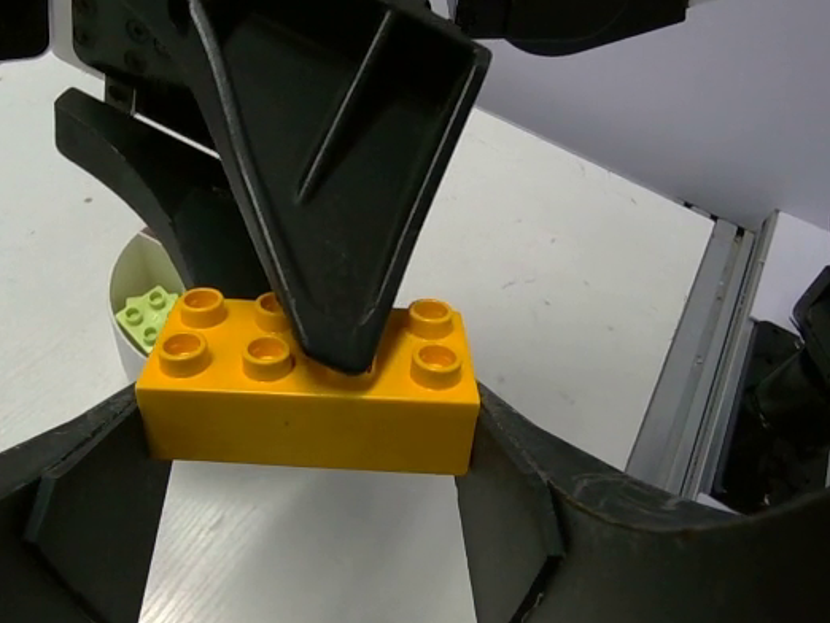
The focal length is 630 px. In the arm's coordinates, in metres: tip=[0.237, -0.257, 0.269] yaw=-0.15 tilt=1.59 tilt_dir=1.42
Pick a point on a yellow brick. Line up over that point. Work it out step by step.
Yellow brick: pixel (317, 401)
Going straight down, the gripper lands at: (312, 390)
Error right in the picture: about -0.002 m
Error up in the picture: about -0.022 m
Picture right, in the arm's axes = (cos(yaw), sin(yaw)) = (cos(-0.15), sin(-0.15)) = (0.989, -0.149)
Picture up, in the arm's axes = (-sin(yaw), cos(yaw)) = (0.149, 0.989)
Move = error right * picture right + error up * picture up = -0.002 * (0.989, -0.149) + (-0.022) * (0.149, 0.989) = (-0.005, -0.021) m
New position = tip + move = (0.237, -0.257) + (-0.005, -0.021) = (0.232, -0.278) m
Distance to move = sqrt((-0.005)^2 + (-0.021)^2) = 0.022 m
Lined up to begin with (within 0.02 m)? 0.022 >= 0.02, so no
